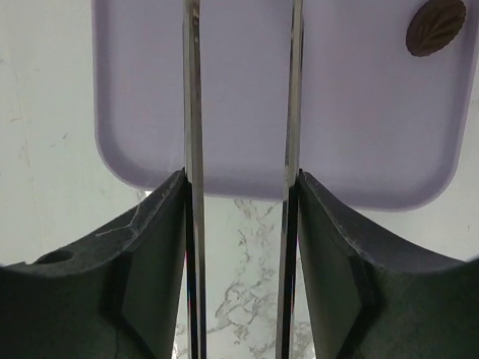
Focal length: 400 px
Right or left — which way should the gripper go to line up with the lilac tray seen at (384,111)?
Answer: right
Does a forward move of 0.038 m take the gripper's fingertips past the lilac tray seen at (384,111)?
Answer: No
